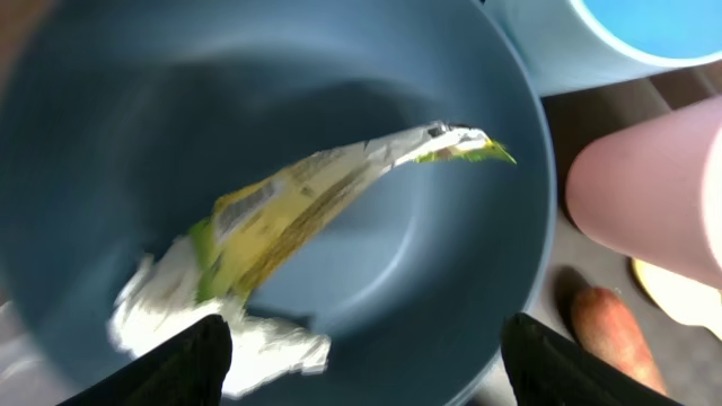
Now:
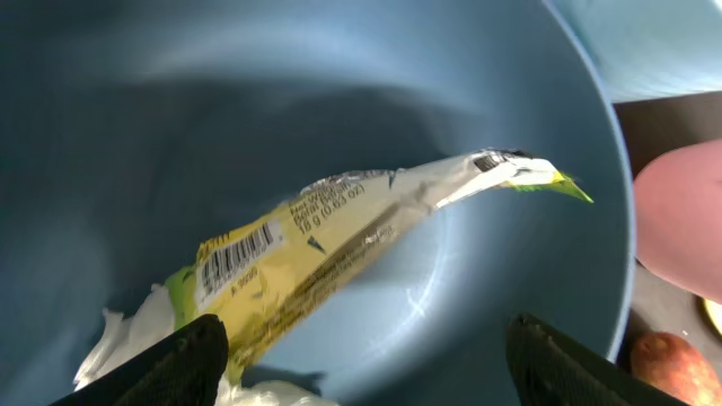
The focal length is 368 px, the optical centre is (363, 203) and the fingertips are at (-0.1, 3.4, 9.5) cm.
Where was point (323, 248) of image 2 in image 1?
[311, 195]
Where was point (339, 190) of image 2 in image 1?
[327, 155]
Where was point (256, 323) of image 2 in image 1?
[263, 251]
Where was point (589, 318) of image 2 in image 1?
[519, 271]
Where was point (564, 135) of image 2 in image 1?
[502, 115]
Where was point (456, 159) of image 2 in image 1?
[414, 129]
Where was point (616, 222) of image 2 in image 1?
[539, 184]
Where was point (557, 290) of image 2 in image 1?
[499, 243]
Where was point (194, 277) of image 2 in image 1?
[212, 221]
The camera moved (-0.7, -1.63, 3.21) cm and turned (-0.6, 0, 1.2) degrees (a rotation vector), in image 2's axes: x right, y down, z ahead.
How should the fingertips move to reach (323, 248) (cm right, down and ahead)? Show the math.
Match in image 1: (311, 195)
Lens distortion: small
Without the rotation = (311, 195) rotated by (0.6, 0, -1.2) degrees = (311, 192)
Disparity in y = 192 - 248 = -56 px
Pixels from centre = 192 - 203 = -11 px
Depth = (focal length × move down - pixels from centre × move ahead) / disparity = (368 × (-1.63) - (-11) × 3.21) / (-56) = (-599.84 - (-35.31)) / (-56) = -564.53 / (-56) = 10.1 cm
Right of the camera = (x - centre x) × depth / focal length = (323 - 363) × 10.1 / 368 = -1.1 cm
Down from the camera = (y - centre y) × depth / focal length = (248 - 203) × 10.1 / 368 = 1.2 cm
Offset = (right, down, depth) - fingertips = (-1.1, 1.2, 10.1) - (-0.1, 3.4, 9.5) = (-1.0, -2.2, 0.6) cm
Is that point where the fingertips would close? maybe
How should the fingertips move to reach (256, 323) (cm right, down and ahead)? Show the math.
Match in image 1: (263, 251)
Lens distortion: small
Without the rotation = (263, 251) rotated by (0.6, 0, -1.2) degrees = (264, 249)
Disparity in y = 249 - 323 = -74 px
Pixels from centre = 249 - 203 = 46 px
Depth = (focal length × move down - pixels from centre × move ahead) / disparity = (368 × (-1.63) - 46 × 3.21) / (-74) = (-599.84 - 147.66) / (-74) = -747.5 / (-74) = 10.1 cm
Right of the camera = (x - centre x) × depth / focal length = (256 - 363) × 10.1 / 368 = -2.9 cm
Down from the camera = (y - centre y) × depth / focal length = (323 - 203) × 10.1 / 368 = 3.3 cm
Offset = (right, down, depth) - fingertips = (-2.9, 3.3, 10.1) - (-0.1, 3.4, 9.5) = (-2.8, -0.1, 0.6) cm
Is that point where the fingertips would close? maybe
